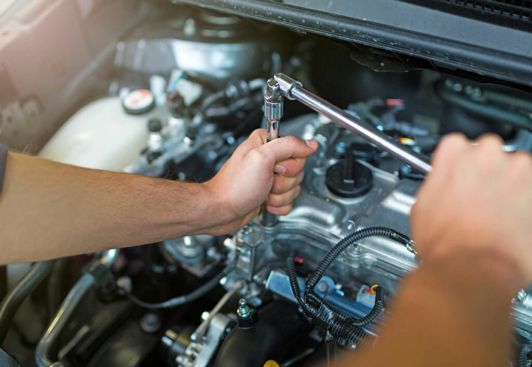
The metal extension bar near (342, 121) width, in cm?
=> 1.6 cm
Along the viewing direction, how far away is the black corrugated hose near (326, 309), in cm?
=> 86.6 cm
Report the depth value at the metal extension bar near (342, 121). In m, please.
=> 0.841 m
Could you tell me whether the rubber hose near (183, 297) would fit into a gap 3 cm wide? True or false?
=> True
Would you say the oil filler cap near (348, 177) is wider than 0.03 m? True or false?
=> True
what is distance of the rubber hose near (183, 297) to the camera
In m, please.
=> 1.107 m
